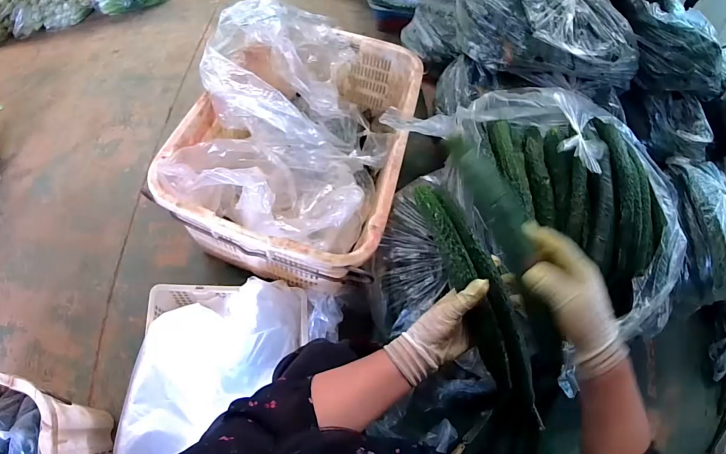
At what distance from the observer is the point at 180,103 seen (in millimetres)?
1173

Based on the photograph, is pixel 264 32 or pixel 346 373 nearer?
pixel 346 373

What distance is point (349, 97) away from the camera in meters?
1.128

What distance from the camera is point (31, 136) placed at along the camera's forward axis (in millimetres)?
954

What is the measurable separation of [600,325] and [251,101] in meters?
0.713

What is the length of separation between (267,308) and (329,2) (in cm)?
167.6

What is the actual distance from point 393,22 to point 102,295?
1639 mm

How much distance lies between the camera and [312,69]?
919mm

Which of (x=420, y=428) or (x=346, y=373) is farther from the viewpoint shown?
(x=420, y=428)

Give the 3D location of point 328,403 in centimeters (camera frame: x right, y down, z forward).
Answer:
(-2.9, 18.9, 35.9)

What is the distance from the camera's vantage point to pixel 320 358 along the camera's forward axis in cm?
45.0

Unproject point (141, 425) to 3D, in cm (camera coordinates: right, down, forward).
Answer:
(-39.8, 40.3, 53.8)

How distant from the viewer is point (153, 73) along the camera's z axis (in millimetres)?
1189

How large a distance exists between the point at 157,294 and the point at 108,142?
2.359ft

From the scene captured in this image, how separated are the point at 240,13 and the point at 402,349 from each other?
0.851 meters

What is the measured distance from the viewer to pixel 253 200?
1.946 feet

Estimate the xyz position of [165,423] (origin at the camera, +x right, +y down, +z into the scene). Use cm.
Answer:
(-36.2, 40.6, 57.3)

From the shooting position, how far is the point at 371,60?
99.5 cm

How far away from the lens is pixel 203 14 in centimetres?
147.8

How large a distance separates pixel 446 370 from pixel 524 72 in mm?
673
